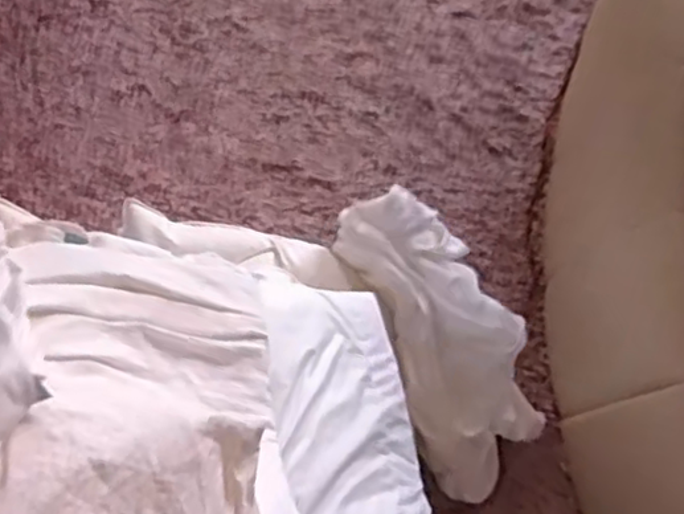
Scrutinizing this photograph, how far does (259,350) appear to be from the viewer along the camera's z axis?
84.1 cm

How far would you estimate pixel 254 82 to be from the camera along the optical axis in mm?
1331

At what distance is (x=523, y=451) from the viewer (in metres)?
1.186

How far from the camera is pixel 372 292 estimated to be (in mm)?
1068

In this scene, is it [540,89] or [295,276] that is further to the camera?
[540,89]

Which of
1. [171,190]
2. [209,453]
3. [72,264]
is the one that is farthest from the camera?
[171,190]

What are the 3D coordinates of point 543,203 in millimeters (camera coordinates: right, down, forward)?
(297, -79, 1297)

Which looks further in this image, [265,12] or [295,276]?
[265,12]

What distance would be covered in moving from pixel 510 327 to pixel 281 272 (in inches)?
11.27

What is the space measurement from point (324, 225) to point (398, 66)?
11.44 inches

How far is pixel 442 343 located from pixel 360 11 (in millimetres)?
608

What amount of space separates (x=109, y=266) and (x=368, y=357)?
1.115ft

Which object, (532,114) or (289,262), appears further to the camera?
(532,114)

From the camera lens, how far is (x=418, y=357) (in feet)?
3.524

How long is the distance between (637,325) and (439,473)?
312 mm

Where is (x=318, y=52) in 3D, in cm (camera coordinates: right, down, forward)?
(-4.1, -33.0, 135.8)

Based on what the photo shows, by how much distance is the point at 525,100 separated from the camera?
1.361 m

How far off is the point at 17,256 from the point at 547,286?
30.92 inches

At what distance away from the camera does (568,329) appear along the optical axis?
1.181m

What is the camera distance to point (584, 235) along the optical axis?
1.154m

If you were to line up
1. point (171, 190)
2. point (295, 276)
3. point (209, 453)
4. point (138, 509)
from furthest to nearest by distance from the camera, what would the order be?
1. point (171, 190)
2. point (295, 276)
3. point (209, 453)
4. point (138, 509)

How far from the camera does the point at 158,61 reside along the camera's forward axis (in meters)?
1.313

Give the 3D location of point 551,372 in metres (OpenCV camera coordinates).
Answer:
(0.291, 0.164, 1.212)
